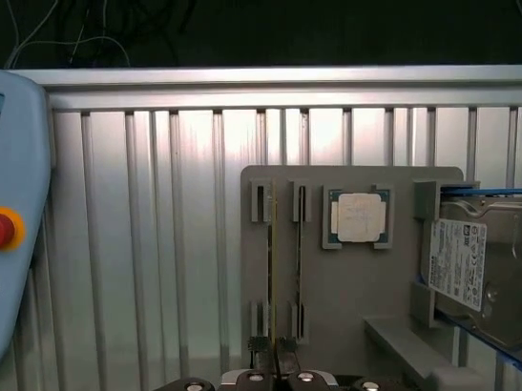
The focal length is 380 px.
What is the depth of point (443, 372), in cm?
23.0
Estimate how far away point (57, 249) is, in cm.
34.9
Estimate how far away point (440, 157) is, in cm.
35.2
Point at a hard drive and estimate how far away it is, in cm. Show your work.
Pixel: (491, 264)
Opposite edges: (490, 196), (490, 344)
Apparent span = 344 - 196 = 148 px
True span: about 10.1 cm
Distance from the camera = focal length * true span / apparent span = 380 * 10.1 / 148 = 25.9 cm
